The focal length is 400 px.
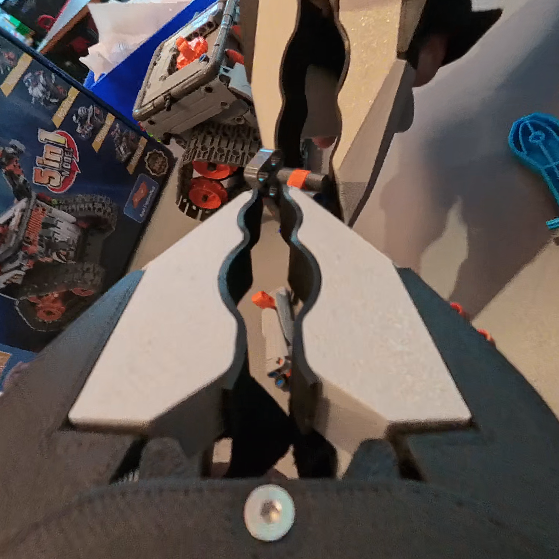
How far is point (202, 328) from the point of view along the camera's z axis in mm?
81

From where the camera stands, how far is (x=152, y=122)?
0.988 ft

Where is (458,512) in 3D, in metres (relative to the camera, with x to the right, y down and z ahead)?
(0.022, 0.028, 0.054)

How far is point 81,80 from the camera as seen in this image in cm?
247.0

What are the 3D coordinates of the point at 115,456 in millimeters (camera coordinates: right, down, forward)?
(-24, 25, 62)

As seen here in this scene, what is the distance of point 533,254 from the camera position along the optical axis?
0.202 m

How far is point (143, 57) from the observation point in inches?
16.90

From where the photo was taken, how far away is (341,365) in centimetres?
7.4

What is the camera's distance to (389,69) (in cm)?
13.5

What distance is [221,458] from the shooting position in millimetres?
248

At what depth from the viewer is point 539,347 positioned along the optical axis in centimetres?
18.8

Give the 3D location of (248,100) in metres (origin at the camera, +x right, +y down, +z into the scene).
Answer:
(-0.024, -0.137, 0.290)
